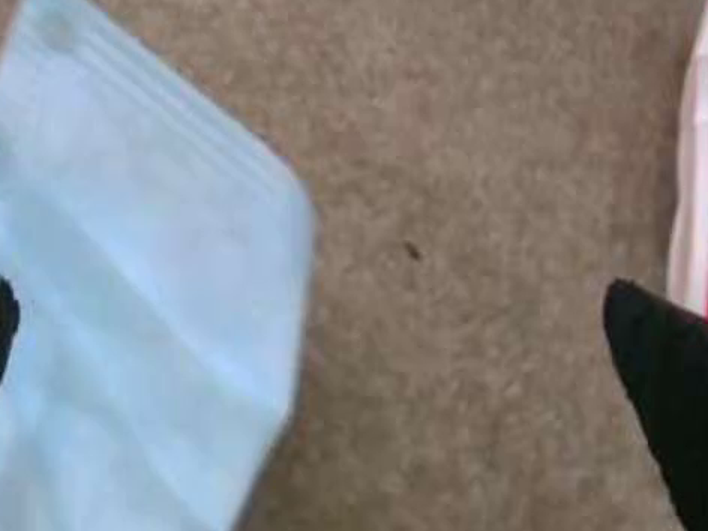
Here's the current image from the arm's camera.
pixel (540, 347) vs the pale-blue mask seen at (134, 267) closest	the pale-blue mask seen at (134, 267)
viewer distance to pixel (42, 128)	15 centimetres
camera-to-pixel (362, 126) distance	25 centimetres
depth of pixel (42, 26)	15 centimetres
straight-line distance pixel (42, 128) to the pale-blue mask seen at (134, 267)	3 centimetres
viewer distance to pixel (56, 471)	14 centimetres
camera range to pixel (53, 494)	13 centimetres
